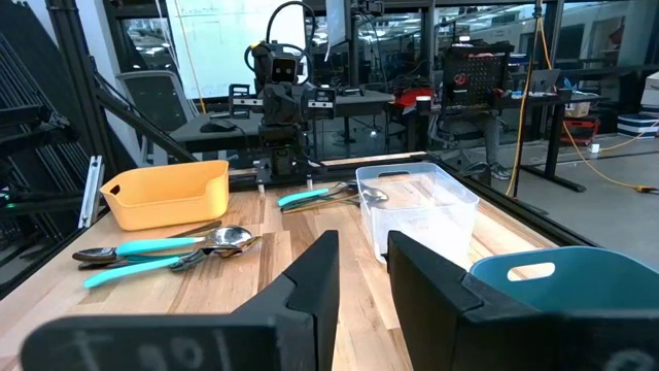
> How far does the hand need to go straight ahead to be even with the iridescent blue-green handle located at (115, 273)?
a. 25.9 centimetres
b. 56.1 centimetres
a
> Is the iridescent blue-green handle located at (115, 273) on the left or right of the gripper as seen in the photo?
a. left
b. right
a
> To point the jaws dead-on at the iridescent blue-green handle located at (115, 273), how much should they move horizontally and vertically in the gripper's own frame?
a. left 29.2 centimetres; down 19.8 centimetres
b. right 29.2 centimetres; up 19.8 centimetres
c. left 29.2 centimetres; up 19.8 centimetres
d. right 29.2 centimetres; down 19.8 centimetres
a
